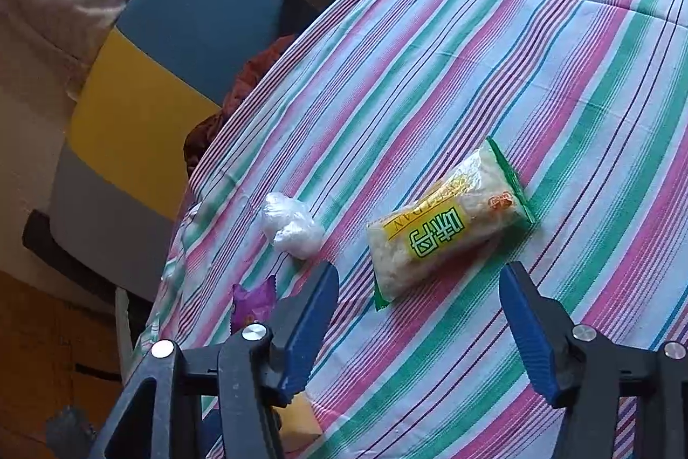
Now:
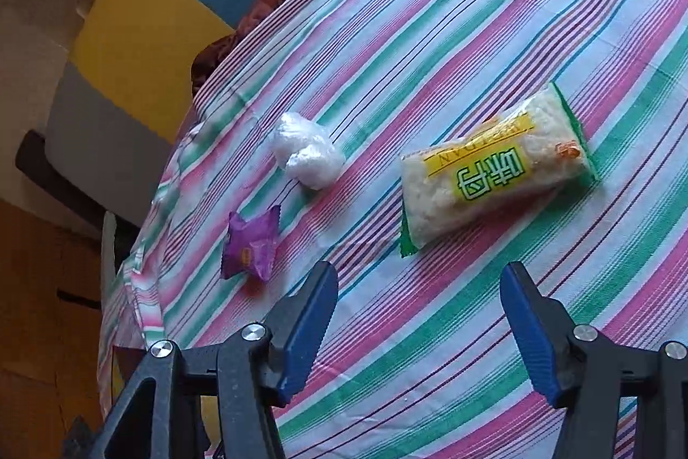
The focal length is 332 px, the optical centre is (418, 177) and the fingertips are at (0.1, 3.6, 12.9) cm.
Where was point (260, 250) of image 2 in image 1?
[261, 316]
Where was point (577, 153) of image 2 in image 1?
[509, 203]
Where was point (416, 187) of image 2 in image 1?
[380, 251]
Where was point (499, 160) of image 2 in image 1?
[442, 220]
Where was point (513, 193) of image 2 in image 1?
[457, 247]
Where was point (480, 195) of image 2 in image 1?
[430, 252]
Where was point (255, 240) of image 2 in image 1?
[257, 307]
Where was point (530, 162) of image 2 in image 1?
[468, 218]
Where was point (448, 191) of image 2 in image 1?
[404, 251]
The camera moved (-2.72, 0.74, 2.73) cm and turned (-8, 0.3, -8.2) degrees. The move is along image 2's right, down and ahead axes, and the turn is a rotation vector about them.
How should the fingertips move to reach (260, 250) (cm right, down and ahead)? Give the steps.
Match in image 1: (261, 316)
Lens distortion: too large to triangulate
Depth by eye ≈ 21.5 cm
Right of the camera ≈ -11.3 cm
Down from the camera ≈ 5.2 cm
From the fingertips = (right, down, depth) − fingertips = (-11.3, 5.2, 21.5) − (0.1, 3.6, 12.9) = (-11.4, 1.6, 8.6) cm
If I closed now, would that point be between the fingertips? no
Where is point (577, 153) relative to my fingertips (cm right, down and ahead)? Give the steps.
Match in image 1: (509, 203)
Lens distortion: too large to triangulate
Depth by eye ≈ 13.7 cm
Right of the camera ≈ 7.2 cm
Down from the camera ≈ -1.0 cm
From the fingertips = (right, down, depth) − fingertips = (7.2, -1.0, 13.7) − (0.1, 3.6, 12.9) = (7.1, -4.6, 0.8) cm
If I closed now, would that point be between the fingertips? no
